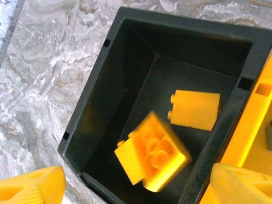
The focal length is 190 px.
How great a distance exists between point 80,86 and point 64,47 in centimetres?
8.4

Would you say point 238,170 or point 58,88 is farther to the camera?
point 58,88

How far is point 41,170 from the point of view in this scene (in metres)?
0.084

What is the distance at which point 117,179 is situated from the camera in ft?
0.652

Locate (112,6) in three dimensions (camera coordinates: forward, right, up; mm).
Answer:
(275, -35, 141)

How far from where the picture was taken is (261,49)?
0.350 feet

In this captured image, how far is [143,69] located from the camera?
0.214 meters

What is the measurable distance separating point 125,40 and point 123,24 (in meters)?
0.016

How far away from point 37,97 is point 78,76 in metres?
0.095

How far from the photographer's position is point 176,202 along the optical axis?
7.22 inches

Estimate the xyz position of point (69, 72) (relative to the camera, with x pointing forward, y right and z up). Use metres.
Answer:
(0.293, -0.105, 0.047)

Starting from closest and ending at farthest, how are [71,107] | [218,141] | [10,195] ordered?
[10,195] < [218,141] < [71,107]

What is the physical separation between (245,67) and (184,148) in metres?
0.093

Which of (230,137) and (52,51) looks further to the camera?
(52,51)

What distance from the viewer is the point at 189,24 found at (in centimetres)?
13.2

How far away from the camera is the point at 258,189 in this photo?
6.4cm

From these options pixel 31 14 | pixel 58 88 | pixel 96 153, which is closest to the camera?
pixel 96 153

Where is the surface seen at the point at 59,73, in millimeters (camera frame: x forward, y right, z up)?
(302, -125, 46)

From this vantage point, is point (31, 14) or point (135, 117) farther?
point (31, 14)

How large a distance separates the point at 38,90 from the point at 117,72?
0.671 ft

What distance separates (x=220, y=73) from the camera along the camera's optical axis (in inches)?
7.34

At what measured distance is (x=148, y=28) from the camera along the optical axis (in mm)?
160

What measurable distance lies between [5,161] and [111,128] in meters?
0.252
